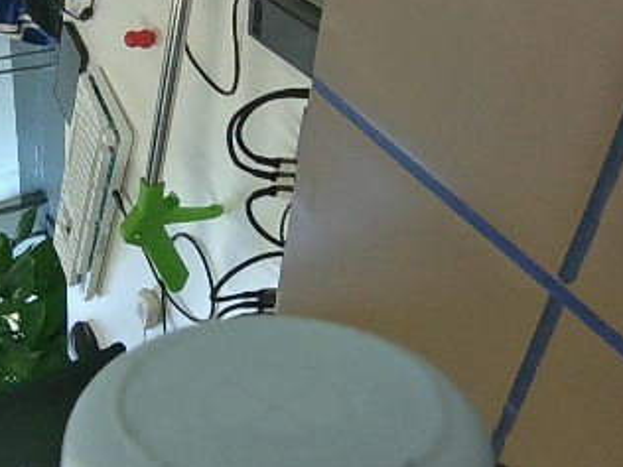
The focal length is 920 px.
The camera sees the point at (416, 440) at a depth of 11.9 centimeters.
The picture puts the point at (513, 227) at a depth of 54.0 centimeters.
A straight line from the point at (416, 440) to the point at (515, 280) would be 44.5 centimeters long.
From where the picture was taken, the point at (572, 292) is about 51.8 centimeters away.
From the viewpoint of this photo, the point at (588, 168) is 48.4 centimeters away.
